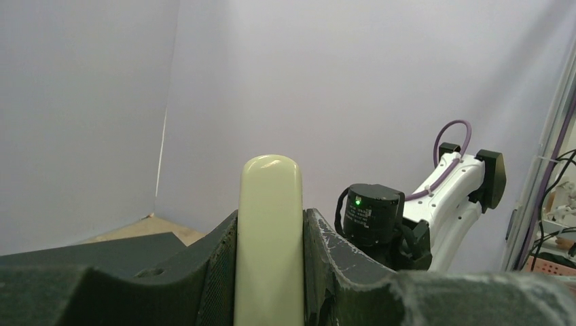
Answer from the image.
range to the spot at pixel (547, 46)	638 millimeters
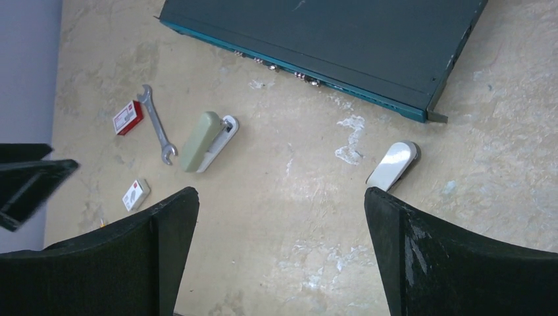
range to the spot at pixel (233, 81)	438 millimeters
